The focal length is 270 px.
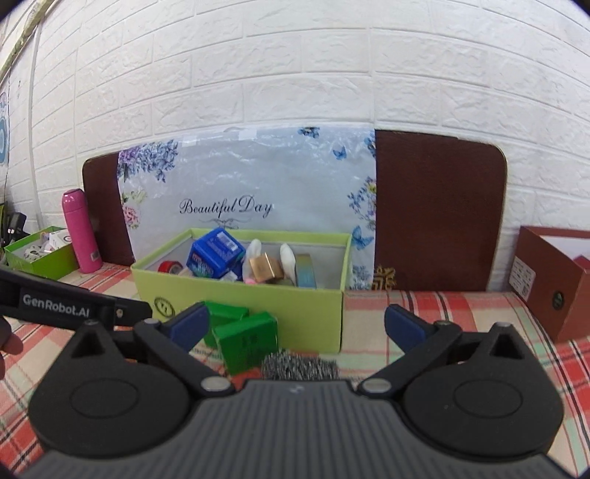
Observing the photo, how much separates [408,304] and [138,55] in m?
0.672

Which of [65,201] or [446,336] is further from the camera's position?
[65,201]

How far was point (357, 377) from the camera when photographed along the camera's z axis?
26.0cm

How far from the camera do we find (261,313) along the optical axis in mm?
281

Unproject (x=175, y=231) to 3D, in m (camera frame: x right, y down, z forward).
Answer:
(-0.224, -0.015, 0.474)

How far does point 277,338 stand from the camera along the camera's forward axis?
296mm

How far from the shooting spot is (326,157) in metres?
0.374

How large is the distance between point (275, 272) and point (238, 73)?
1.051ft

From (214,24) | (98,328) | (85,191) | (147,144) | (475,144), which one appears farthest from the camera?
(85,191)

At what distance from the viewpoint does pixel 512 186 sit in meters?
0.338

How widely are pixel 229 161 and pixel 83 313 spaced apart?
34.6 cm

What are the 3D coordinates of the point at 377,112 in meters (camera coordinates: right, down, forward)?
(0.119, -0.186, 0.359)

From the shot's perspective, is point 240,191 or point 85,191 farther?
point 85,191

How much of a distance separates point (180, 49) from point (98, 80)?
0.829 ft

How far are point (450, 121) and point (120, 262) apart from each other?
71.4 cm

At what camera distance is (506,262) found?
37.9 cm

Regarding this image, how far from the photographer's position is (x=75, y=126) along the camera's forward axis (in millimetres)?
482

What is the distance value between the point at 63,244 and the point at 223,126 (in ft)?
1.682

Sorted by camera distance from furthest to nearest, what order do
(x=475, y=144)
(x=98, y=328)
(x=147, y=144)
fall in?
(x=147, y=144), (x=475, y=144), (x=98, y=328)

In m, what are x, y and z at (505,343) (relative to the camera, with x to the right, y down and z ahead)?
(0.069, 0.034, 0.066)

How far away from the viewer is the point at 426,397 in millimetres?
48

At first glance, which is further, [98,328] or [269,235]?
[269,235]

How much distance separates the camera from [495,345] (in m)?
0.065
